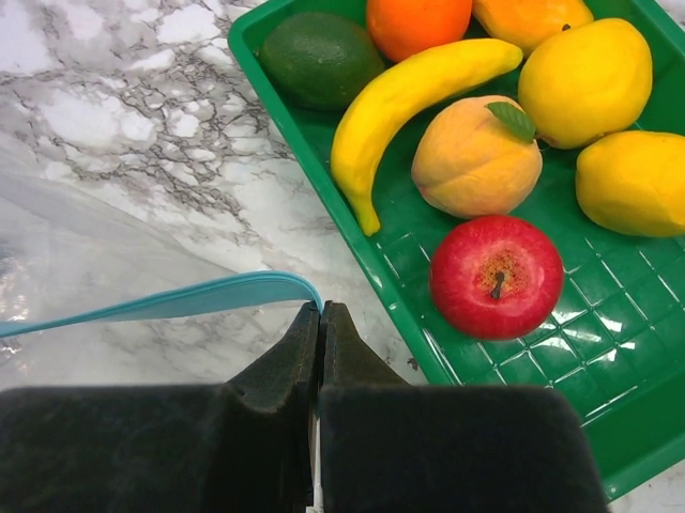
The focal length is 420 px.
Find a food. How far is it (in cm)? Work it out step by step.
Position in the image: (585, 79)
Edge pixels: (566, 31), (607, 132)
Span in pixels = √((607 - 566)² + (132 - 31)²) = 109 px
Physical span ≈ 6.8 cm
Depth = focal length · physical span / span in pixels = 420 · 6.8 / 109 = 26.2 cm
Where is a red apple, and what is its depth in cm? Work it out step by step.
Position in the image: (496, 267)
Edge pixels: (430, 277), (563, 277)
Span in pixels = 563 - 430 = 133 px
Physical span ≈ 7.3 cm
Depth = focal length · physical span / span in pixels = 420 · 7.3 / 133 = 23.1 cm
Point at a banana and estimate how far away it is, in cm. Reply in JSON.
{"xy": [453, 68], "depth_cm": 26.5}
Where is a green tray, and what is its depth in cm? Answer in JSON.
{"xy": [610, 346], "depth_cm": 28.1}
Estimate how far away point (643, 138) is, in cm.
24.7
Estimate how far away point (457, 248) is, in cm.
24.2
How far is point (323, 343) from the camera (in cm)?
10.6
